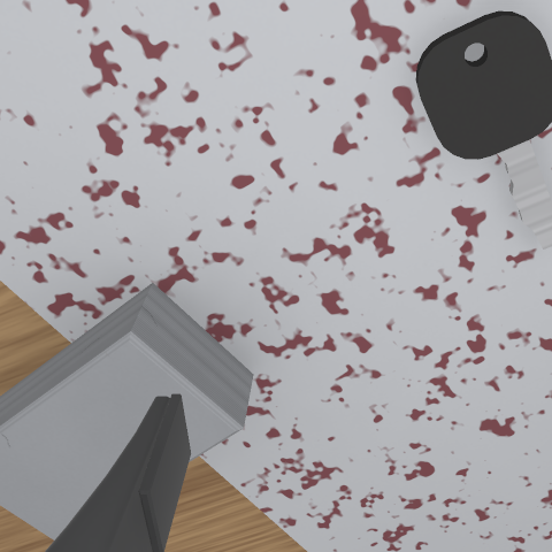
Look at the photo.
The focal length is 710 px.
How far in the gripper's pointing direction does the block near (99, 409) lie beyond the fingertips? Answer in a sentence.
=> The remaining forward travel before the fingers are even with the block near (99, 409) is 14 mm.
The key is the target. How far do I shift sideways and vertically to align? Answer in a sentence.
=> Before approaching the key, the arm must first move 14 mm right and 47 mm up.
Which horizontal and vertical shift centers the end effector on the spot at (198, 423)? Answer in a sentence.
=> Aiming the tool tip at the spot at (198, 423) without moving forward requires 42 mm left and 13 mm down.
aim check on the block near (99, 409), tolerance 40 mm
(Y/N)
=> N.
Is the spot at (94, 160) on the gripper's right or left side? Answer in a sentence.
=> The spot at (94, 160) lies to the gripper's left.
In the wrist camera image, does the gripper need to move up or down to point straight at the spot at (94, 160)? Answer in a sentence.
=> To aim directly at the spot at (94, 160), the end effector must shift, in its own camera frame, up.
